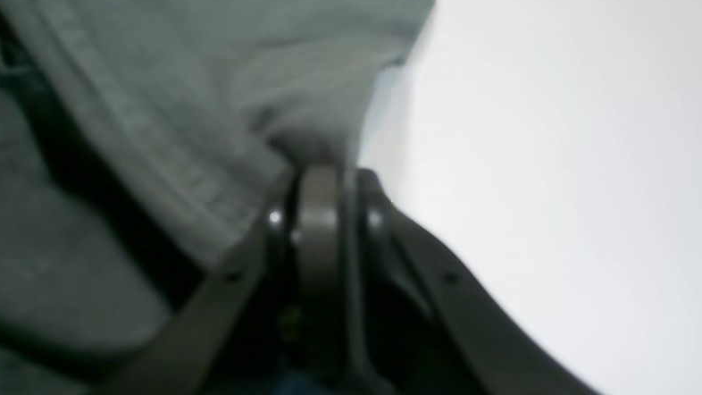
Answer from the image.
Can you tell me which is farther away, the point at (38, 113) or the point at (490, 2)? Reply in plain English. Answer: The point at (490, 2).
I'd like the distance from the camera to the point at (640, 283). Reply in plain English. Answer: 10.4 in.
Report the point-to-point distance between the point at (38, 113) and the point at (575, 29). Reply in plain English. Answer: approx 10.8 in
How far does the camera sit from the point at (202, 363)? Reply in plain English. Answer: It's about 2.5 in away.
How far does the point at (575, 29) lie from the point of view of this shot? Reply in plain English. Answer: Around 11.5 in.
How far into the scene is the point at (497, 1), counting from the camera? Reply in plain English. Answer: It's about 10.6 in away.
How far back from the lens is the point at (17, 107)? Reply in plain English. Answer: Its depth is about 5.9 in.
